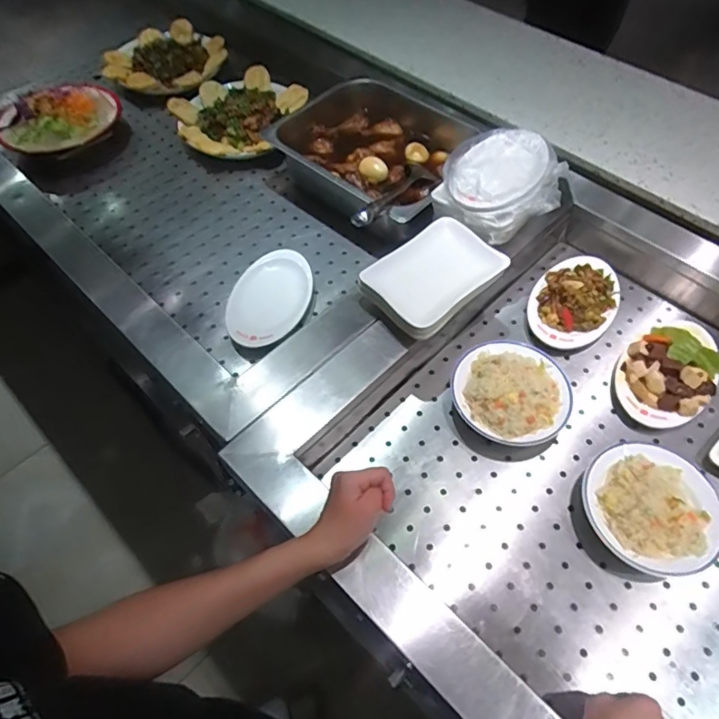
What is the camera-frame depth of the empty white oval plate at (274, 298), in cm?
78.9
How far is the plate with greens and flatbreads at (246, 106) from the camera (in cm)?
105.4
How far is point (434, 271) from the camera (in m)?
0.66
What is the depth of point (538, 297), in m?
0.74
